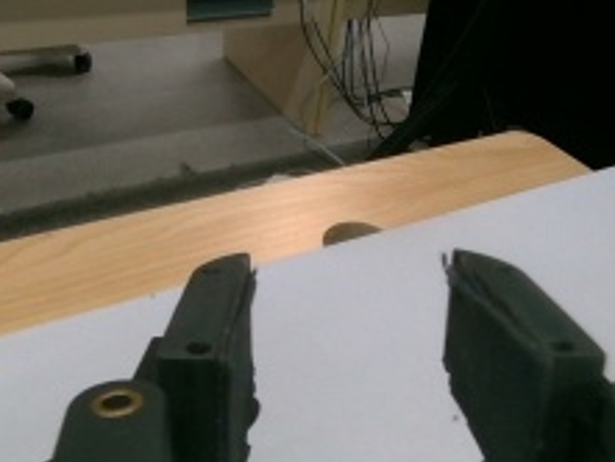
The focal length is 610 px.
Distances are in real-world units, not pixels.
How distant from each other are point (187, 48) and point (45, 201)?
0.99 metres

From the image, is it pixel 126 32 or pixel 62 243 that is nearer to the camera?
pixel 62 243

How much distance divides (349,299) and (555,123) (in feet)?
3.19

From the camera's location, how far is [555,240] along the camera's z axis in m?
0.40

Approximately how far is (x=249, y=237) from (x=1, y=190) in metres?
1.22

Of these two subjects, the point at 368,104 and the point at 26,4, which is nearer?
the point at 26,4

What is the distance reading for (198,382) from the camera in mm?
72

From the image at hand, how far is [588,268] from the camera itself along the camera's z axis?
379 millimetres

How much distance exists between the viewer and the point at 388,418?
0.27m

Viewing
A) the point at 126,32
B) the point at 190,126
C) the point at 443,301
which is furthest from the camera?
the point at 190,126

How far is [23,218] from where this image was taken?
133.2 cm

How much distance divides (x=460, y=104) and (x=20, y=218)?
3.338ft

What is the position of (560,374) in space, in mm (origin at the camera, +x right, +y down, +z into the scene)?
(30, 17, 72)

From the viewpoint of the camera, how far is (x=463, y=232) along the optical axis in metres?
0.39

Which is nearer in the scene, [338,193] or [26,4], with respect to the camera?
[338,193]

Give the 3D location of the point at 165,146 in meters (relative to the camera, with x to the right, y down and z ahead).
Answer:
(-0.386, -0.228, 1.641)

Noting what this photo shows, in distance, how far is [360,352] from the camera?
0.990 feet

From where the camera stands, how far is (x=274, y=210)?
16.57 inches

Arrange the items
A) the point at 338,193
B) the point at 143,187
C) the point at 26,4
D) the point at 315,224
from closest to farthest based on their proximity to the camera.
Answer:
1. the point at 315,224
2. the point at 338,193
3. the point at 26,4
4. the point at 143,187

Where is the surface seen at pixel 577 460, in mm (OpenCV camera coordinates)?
(34, 29, 74)

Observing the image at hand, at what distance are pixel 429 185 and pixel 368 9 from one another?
1247 mm

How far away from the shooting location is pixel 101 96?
1.83 metres

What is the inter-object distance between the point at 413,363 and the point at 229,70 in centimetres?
190.0
